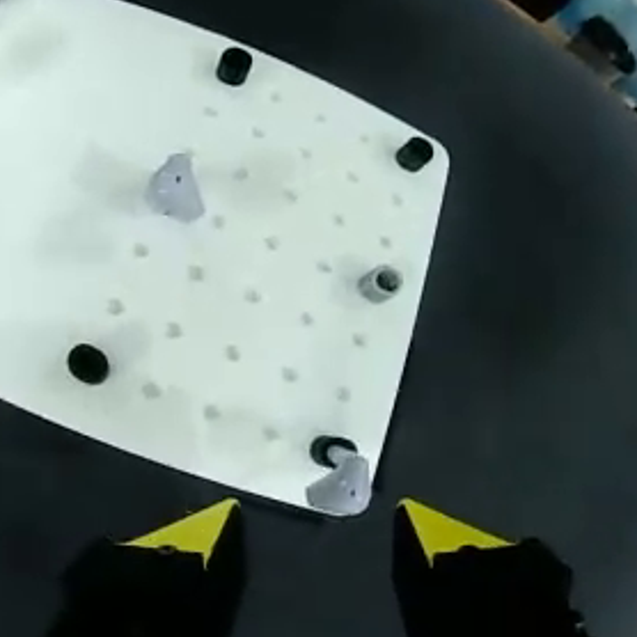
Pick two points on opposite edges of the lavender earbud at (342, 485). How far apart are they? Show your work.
Physical size ≈ 1.8 cm
Edges: (328, 514), (358, 454)
Apparent size = √((358 - 328)² + (514 - 454)²) = 67 px
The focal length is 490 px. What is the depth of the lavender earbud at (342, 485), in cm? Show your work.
Depth = focal length × physical size / apparent size = 490 × 1.8 / 67 = 13.2 cm
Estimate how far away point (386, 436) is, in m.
0.175
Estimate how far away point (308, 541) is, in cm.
15.6
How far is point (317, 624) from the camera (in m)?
0.151
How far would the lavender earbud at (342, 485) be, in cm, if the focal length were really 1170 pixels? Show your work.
Depth = focal length × physical size / apparent size = 1170 × 1.8 / 67 = 31.4 cm
